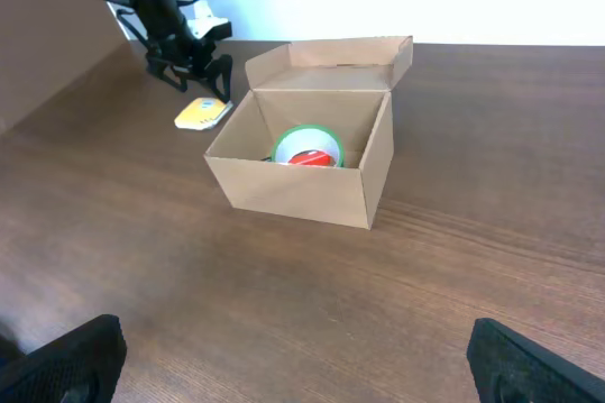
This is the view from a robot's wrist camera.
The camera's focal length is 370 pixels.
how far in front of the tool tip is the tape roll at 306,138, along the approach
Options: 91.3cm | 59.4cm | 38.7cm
38.7cm
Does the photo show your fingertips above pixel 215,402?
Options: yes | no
yes
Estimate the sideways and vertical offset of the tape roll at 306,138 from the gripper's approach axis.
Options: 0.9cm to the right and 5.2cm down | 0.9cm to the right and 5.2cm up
0.9cm to the right and 5.2cm down
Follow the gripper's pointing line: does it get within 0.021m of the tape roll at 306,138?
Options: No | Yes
No
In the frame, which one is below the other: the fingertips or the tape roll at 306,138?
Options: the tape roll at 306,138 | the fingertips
the fingertips
